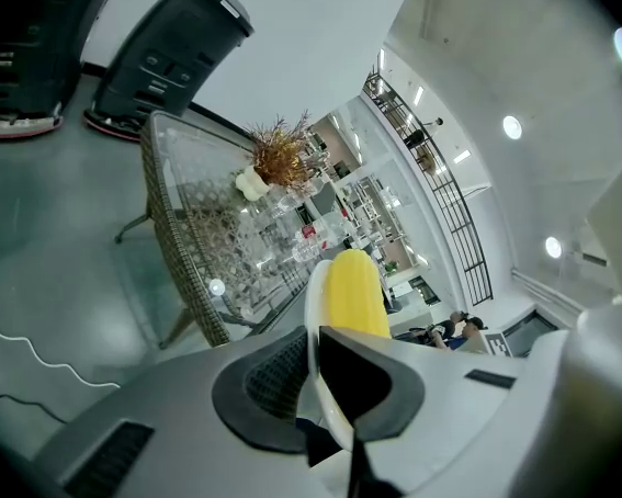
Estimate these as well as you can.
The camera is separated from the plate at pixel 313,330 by 0.10 metres.
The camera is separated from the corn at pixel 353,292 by 0.13 metres.
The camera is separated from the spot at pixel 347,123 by 4.23 metres.
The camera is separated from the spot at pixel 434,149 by 3.66 metres.
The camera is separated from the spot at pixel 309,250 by 0.56 metres.
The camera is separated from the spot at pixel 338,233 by 0.53 metres.
